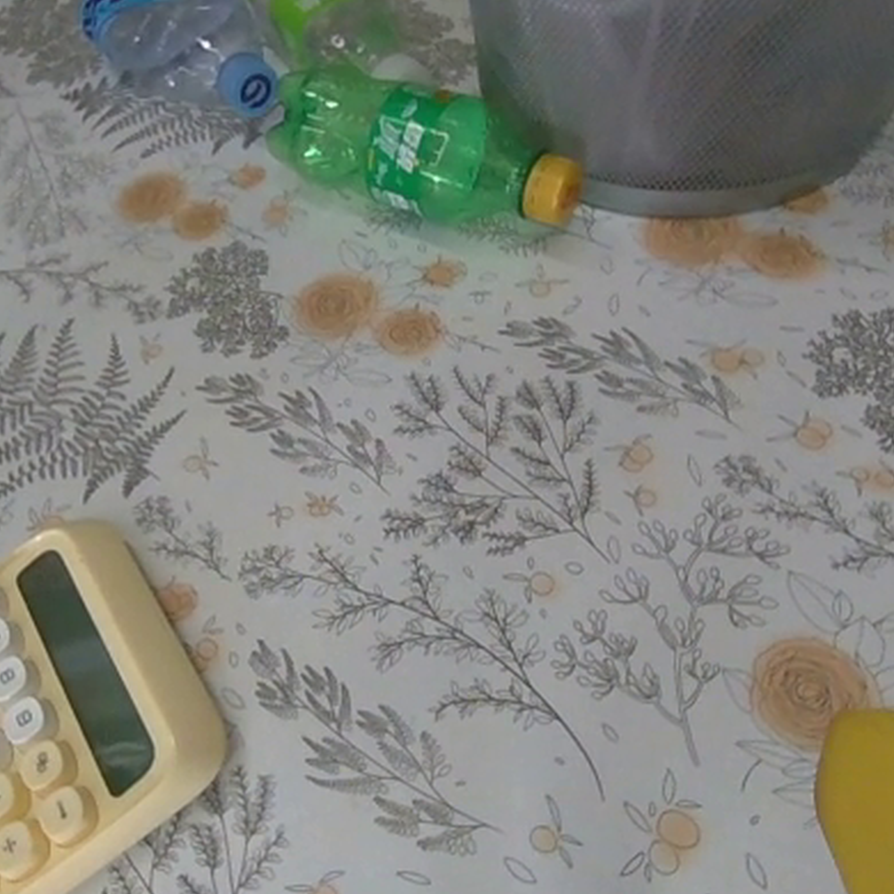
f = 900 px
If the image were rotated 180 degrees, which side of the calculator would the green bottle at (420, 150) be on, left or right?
left
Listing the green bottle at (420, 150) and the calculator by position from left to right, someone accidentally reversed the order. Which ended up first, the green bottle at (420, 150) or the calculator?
the green bottle
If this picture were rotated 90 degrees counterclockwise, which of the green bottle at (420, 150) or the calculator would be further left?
the green bottle
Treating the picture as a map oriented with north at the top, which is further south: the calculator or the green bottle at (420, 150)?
the calculator
